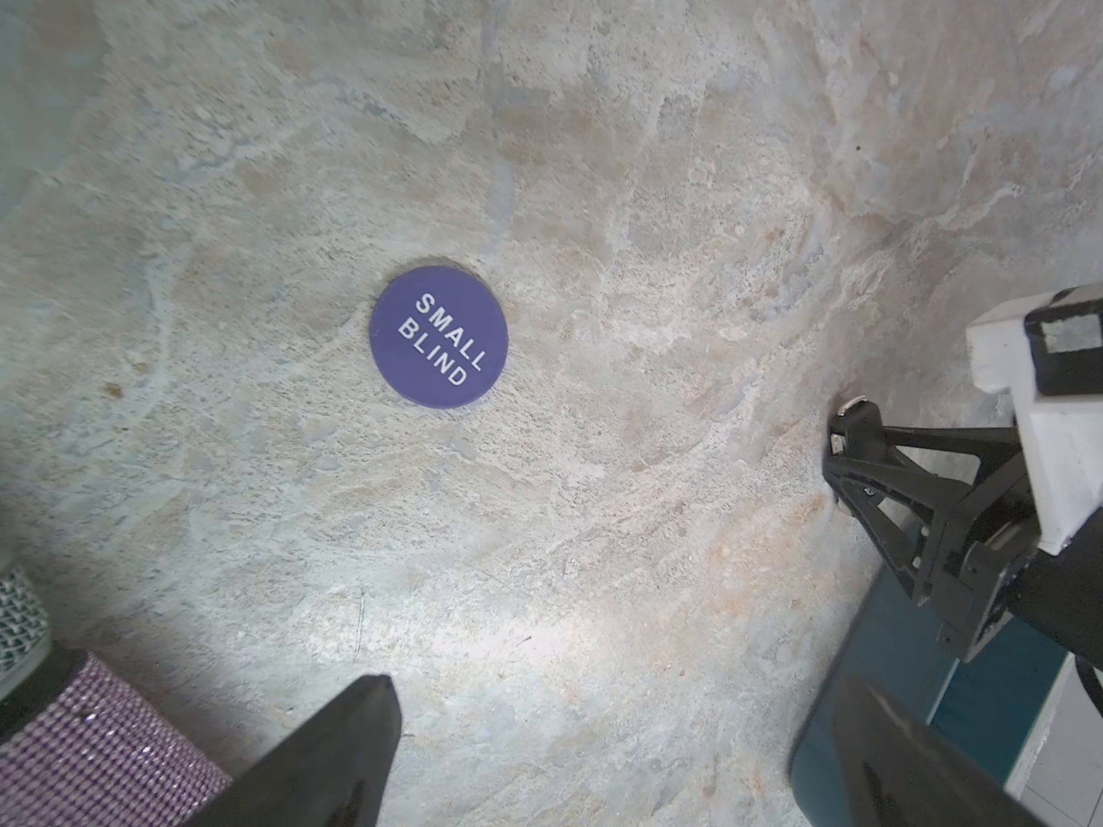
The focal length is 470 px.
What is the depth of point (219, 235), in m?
0.138
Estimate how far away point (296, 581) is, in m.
0.166
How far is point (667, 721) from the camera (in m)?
0.264
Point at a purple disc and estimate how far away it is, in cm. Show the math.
Location: (437, 338)
Edges: (370, 343), (506, 330)
Span in pixels = √((506 - 370)² + (343 - 330)²) = 137 px
Actual span ≈ 4.6 cm
Distance = focal length · actual span / span in pixels = 470 · 4.6 / 137 = 15.8 cm
